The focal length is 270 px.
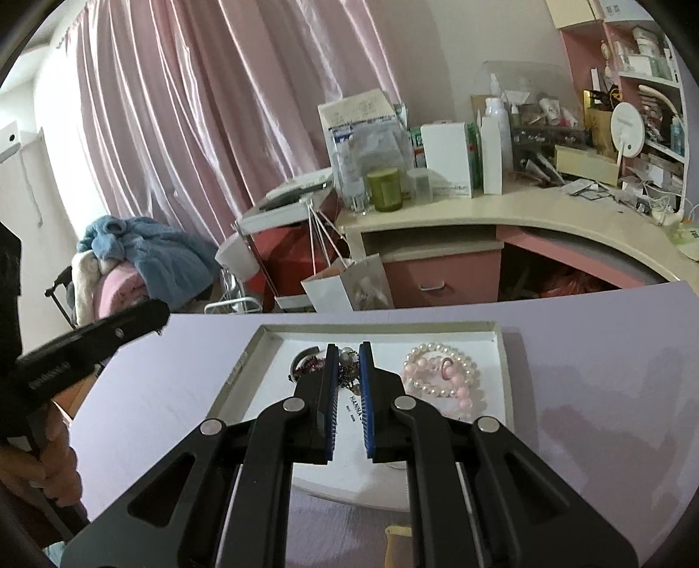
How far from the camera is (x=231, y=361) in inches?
13.68

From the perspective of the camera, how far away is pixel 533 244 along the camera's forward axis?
500 millimetres

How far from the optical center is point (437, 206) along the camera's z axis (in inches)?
23.53

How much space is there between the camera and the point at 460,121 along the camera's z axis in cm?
75.5

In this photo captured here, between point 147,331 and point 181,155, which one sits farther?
point 181,155

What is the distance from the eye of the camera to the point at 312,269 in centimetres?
67.8

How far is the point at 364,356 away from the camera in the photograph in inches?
4.26

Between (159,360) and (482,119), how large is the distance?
0.839 metres

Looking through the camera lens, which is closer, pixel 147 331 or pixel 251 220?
pixel 147 331

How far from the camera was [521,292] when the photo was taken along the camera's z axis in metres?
0.787

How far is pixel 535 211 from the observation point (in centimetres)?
47.9

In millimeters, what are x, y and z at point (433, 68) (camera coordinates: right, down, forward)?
(279, -713, 648)

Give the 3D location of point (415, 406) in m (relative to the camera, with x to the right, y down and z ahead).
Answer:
(0.021, 0.039, 0.078)

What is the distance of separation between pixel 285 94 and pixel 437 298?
810mm

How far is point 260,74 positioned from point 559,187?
3.212ft

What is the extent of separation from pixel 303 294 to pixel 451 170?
0.503m

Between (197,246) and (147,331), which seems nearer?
(147,331)

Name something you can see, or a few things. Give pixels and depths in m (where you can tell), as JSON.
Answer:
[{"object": "pink pearl bracelets", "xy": [441, 375]}, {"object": "white tray", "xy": [504, 380], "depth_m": 0.206}, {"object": "dark tangled jewelry", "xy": [344, 375]}, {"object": "lilac table", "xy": [589, 349]}]
